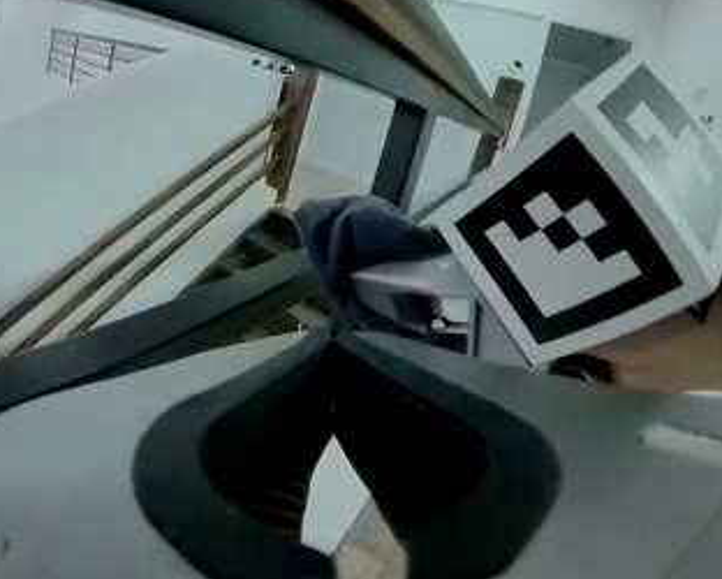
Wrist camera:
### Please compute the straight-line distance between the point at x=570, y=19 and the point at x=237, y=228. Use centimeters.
359

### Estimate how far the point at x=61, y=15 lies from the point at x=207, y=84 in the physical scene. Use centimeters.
605

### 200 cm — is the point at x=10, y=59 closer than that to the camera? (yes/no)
no

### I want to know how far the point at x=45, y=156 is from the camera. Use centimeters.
104

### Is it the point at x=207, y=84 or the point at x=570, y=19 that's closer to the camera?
point at x=207, y=84

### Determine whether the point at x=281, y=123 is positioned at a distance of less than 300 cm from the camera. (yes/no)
yes

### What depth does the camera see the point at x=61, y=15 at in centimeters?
358

